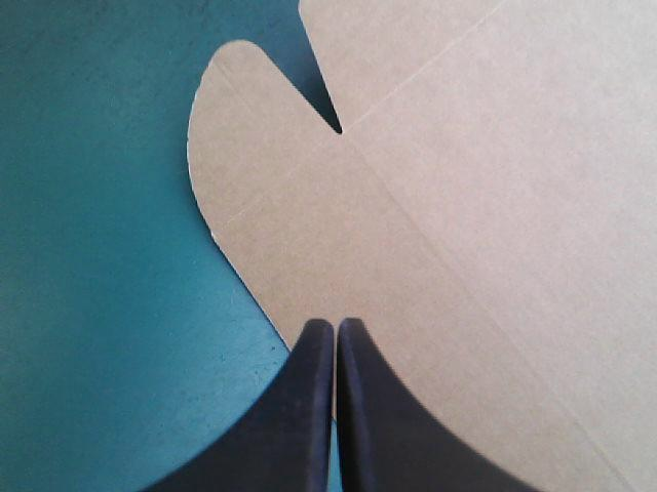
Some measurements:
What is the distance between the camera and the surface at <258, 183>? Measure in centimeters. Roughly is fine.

33

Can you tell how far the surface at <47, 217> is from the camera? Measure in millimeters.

316

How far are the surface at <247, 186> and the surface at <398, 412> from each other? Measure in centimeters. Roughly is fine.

26

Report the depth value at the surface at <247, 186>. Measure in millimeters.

330

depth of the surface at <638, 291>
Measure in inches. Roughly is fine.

12

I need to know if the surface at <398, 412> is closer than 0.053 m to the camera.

nope

